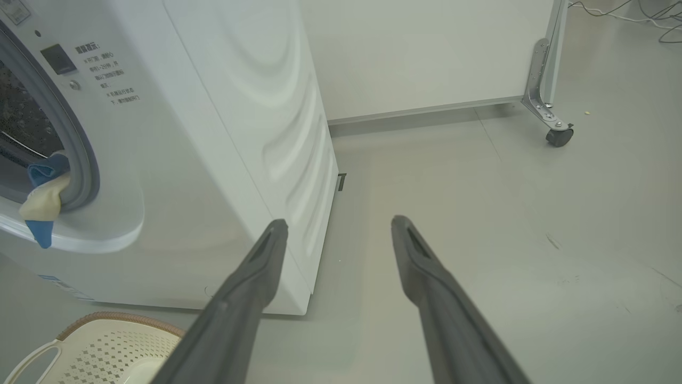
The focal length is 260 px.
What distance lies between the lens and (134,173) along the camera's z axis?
0.266 m

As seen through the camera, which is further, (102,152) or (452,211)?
(452,211)

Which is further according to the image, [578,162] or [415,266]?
[578,162]

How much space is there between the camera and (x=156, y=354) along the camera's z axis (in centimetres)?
44.3

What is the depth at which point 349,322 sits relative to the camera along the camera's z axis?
0.469 m

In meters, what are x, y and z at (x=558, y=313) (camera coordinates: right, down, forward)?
(0.353, 0.200, 0.416)

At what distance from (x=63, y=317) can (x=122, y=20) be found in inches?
31.45

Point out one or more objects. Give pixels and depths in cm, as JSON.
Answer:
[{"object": "caster", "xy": [559, 135], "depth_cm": 69.6}]

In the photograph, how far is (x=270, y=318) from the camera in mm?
502

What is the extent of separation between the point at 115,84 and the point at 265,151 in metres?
0.175

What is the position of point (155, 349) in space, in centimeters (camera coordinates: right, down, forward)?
(-31.1, 26.7, 42.7)

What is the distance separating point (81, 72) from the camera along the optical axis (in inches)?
7.75

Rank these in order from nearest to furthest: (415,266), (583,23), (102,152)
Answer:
(415,266), (102,152), (583,23)

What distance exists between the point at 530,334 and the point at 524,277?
0.339 ft

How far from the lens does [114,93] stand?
0.673 feet

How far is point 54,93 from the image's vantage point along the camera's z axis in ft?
0.779

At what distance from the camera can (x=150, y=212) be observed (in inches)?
12.15

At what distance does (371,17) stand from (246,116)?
577mm
